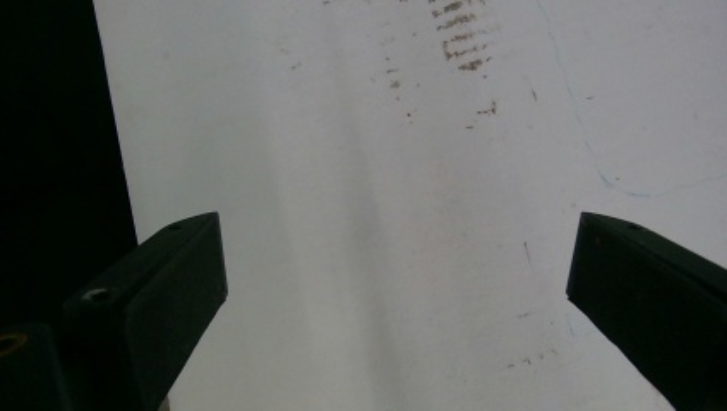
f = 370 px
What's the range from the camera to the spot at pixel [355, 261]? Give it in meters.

0.235 meters.

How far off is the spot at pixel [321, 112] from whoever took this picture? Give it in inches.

9.7 inches.

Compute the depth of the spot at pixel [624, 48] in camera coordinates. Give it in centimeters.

25.9 centimeters.

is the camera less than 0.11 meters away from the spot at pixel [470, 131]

No.

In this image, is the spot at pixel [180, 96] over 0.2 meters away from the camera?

Yes.

